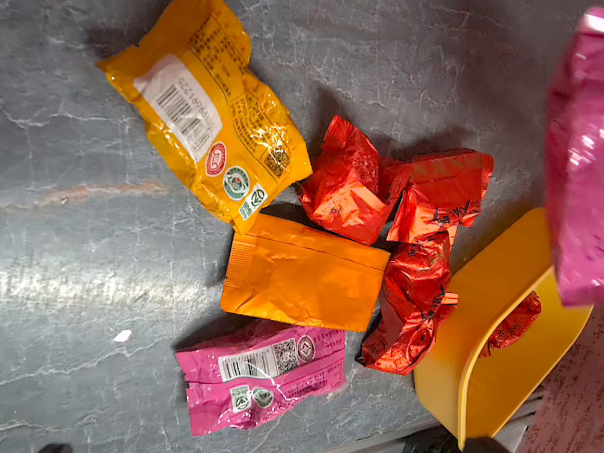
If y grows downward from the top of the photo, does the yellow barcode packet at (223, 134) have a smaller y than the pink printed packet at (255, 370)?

Yes

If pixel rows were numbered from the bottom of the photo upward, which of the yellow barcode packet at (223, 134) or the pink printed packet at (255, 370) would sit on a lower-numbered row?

The pink printed packet

